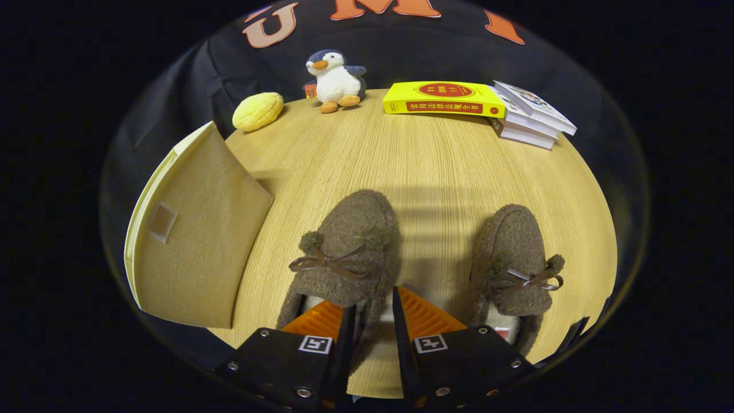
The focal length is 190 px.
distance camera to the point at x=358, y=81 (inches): 14.1
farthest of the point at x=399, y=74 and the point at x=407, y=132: point at x=399, y=74
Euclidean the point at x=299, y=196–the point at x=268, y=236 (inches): 3.3
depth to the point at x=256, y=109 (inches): 14.8
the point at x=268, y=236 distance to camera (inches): 9.6
